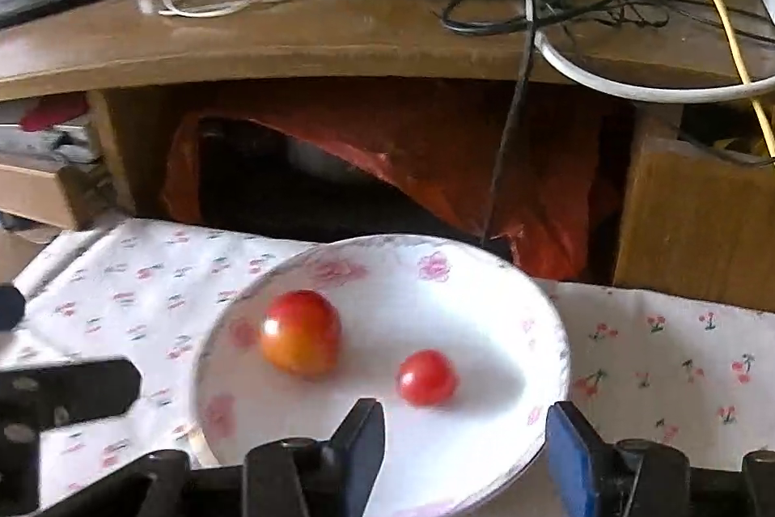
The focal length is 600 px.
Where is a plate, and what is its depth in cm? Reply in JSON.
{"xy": [405, 294], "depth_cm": 33.1}
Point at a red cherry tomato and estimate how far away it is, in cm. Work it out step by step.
Pixel: (427, 379)
Opposite edges: (399, 393), (452, 365)
Span in the image = √((452 − 399)² + (393 − 365)²) = 60 px
Actual span ≈ 2.8 cm
Depth = focal length × actual span / span in the image = 600 × 2.8 / 60 = 28.0 cm
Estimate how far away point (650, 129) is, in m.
0.296
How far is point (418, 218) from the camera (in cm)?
43.8
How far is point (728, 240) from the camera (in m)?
0.299
